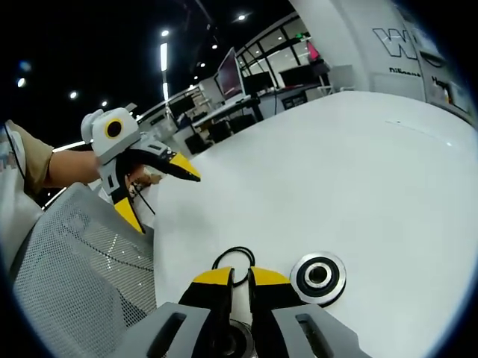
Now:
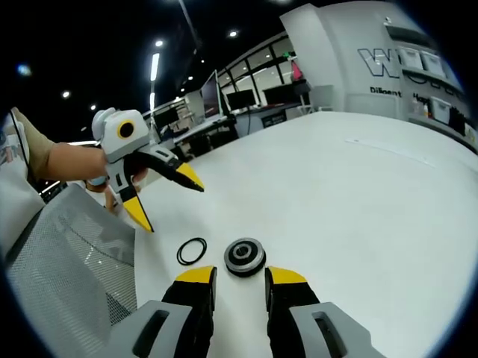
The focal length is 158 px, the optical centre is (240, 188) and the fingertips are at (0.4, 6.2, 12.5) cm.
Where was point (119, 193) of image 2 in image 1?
[111, 195]
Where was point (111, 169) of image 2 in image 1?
[104, 171]
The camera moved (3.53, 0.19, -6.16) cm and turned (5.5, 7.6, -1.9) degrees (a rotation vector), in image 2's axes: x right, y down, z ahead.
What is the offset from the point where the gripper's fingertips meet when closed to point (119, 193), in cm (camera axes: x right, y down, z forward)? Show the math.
Same point in image 1: (111, 195)
Lens distortion: too large to triangulate
Depth ~ 15.4 cm
Right of the camera ~ -15.0 cm
Down from the camera ~ 0.6 cm
Offset = (right, down, depth) - fingertips = (-15.0, 0.6, 15.4) - (0.4, 6.2, 12.5) = (-15.4, -5.6, 2.9) cm
Between the fingers? no
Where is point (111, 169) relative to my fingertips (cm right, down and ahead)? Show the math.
Same point in image 1: (104, 171)
Lens distortion: too large to triangulate
Depth ~ 17.0 cm
Right of the camera ~ -18.6 cm
Down from the camera ~ -2.7 cm
Offset = (right, down, depth) - fingertips = (-18.6, -2.7, 17.0) - (0.4, 6.2, 12.5) = (-19.0, -8.9, 4.5) cm
Between the fingers? no
